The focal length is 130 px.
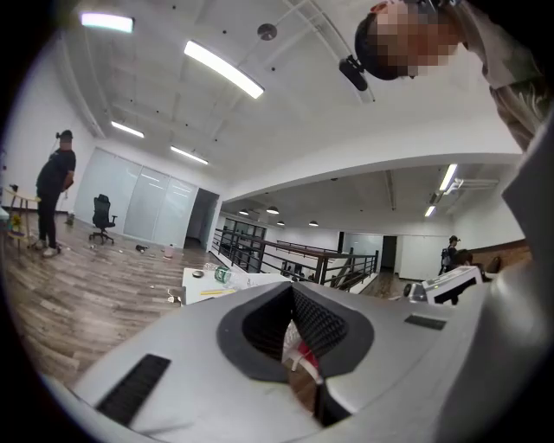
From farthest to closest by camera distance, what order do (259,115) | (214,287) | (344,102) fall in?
1. (259,115)
2. (344,102)
3. (214,287)

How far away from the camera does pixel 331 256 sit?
1707mm

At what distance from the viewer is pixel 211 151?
13.333ft

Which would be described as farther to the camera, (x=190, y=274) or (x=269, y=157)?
(x=269, y=157)

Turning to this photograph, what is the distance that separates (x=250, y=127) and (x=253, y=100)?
2.696ft

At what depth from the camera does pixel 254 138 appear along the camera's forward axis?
323.9cm

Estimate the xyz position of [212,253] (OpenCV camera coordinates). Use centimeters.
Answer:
(-273.1, 136.2, 414.5)

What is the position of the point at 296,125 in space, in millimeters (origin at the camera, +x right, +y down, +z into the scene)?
(171, -2034, 2601)

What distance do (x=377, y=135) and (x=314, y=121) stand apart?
1374 millimetres

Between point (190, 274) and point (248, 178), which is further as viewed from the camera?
point (248, 178)

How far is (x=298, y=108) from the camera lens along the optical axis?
2.17m

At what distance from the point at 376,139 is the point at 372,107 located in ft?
2.27

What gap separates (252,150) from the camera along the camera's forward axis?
12.413 ft

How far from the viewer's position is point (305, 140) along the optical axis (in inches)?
90.99

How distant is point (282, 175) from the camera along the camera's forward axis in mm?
2531

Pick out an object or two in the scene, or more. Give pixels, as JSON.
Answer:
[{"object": "person", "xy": [52, 204]}]

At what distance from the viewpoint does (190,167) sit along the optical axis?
151.35 inches

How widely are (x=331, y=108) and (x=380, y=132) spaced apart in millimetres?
1234
